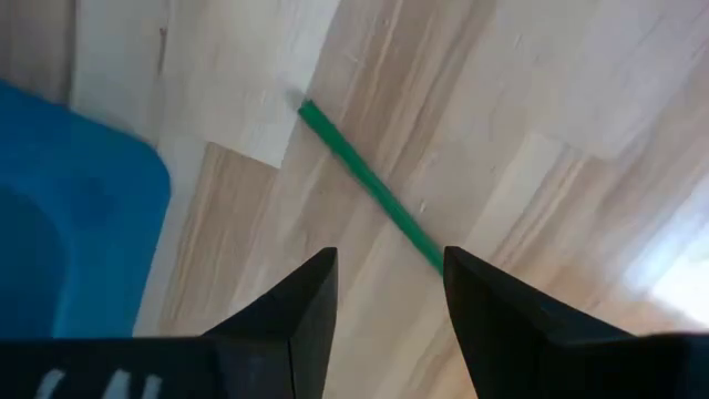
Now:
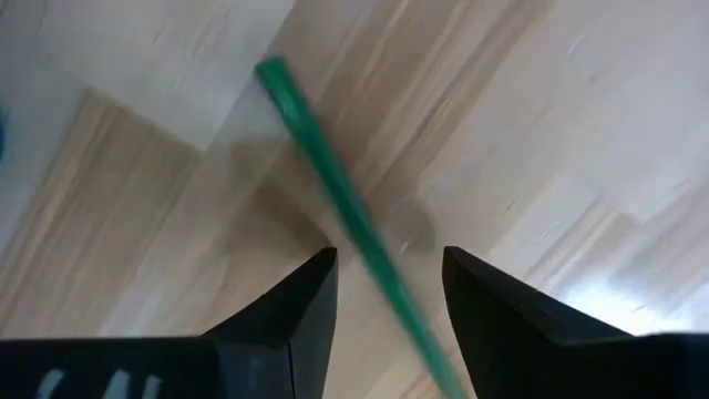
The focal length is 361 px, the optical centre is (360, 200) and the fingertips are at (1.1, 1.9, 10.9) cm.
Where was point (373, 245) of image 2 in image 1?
[398, 213]
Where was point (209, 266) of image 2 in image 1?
[295, 239]
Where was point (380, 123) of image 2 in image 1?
[386, 126]
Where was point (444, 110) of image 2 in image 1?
[430, 106]
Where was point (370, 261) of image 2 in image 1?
[398, 224]
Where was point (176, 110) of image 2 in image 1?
[258, 145]
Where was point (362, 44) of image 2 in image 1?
[364, 78]
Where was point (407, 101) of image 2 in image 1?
[402, 107]
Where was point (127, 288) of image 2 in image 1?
[247, 262]
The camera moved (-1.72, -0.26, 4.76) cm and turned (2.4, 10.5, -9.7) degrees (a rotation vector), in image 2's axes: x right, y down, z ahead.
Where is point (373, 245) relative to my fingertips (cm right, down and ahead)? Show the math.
Match in image 1: (398, 213)
Lens distortion: small
Corrected for the turn = (398, 213) rotated by (-2.4, -10.5, 9.7) degrees = (328, 229)
Shift in x = 328 - 373 = -45 px
Pixels from centre = 328 - 360 = -32 px
Depth = (focal length * move right - pixels from centre * move ahead) / shift = (361 * (-1.72) - (-32) * 4.76) / (-45) = (-620.92 - (-152.32)) / (-45) = -468.6 / (-45) = 10.4 cm
Right of the camera = (x - centre x) * depth / focal length = (373 - 360) * 10.4 / 361 = 0.4 cm
Down from the camera = (y - centre y) * depth / focal length = (245 - 200) * 10.4 / 361 = 1.3 cm
Offset = (right, down, depth) - fingertips = (0.4, 1.3, 10.4) - (1.1, 1.9, 10.9) = (-0.7, -0.6, -0.5) cm
Between the fingers? yes
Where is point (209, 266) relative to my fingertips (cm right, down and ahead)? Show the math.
Match in image 1: (295, 239)
Lens distortion: small
Corrected for the turn = (295, 239) rotated by (-2.4, -10.5, 9.7) degrees = (216, 239)
Shift in y = 239 - 266 = -27 px
Pixels from centre = 239 - 200 = 39 px
Depth = (focal length * move down - pixels from centre * move ahead) / shift = (361 * (-0.26) - 39 * 4.76) / (-27) = (-93.86 - 185.64) / (-27) = -279.5 / (-27) = 10.4 cm
Right of the camera = (x - centre x) * depth / focal length = (209 - 360) * 10.4 / 361 = -4.4 cm
Down from the camera = (y - centre y) * depth / focal length = (266 - 200) * 10.4 / 361 = 1.9 cm
Offset = (right, down, depth) - fingertips = (-4.4, 1.9, 10.4) - (1.1, 1.9, 10.9) = (-5.5, 0.0, -0.5) cm
Between the fingers? no
